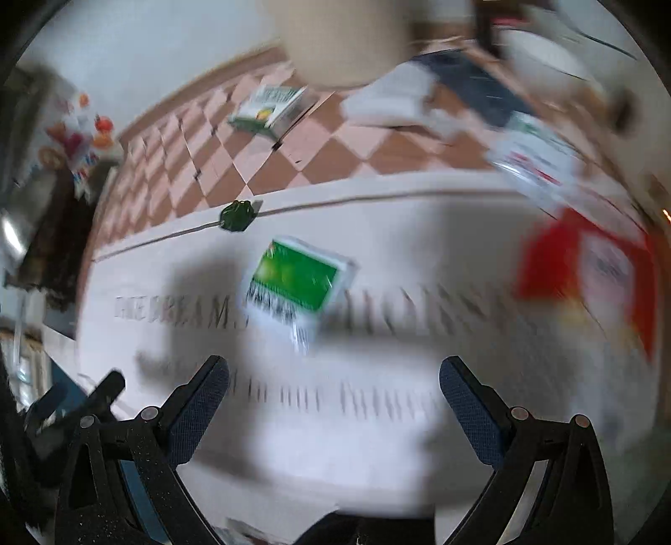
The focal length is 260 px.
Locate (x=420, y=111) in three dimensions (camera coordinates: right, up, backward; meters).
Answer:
(0.069, 0.141, -0.168)

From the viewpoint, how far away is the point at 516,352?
120 mm

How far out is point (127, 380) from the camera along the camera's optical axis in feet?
0.68

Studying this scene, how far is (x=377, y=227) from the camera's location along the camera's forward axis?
0.16 m

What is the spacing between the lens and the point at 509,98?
14.3 cm

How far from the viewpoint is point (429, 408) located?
4.97 inches

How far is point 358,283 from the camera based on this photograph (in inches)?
6.13

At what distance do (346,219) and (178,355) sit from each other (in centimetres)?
17.8

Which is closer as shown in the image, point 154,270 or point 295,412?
point 295,412

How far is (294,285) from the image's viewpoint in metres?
0.17

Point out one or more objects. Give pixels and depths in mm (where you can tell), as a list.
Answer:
- green-and-white packet [300, 285]: 168 mm
- red packet [587, 268]

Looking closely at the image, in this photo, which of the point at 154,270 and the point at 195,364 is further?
the point at 154,270

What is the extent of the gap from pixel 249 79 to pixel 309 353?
1.176 ft

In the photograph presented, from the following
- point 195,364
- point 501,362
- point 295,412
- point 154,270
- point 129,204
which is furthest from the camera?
point 129,204

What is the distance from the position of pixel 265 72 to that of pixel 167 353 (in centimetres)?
36.1

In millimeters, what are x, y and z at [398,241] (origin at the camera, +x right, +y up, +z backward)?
(38, 27, -154)

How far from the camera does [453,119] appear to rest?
0.529 ft

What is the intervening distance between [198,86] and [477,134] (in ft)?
1.35
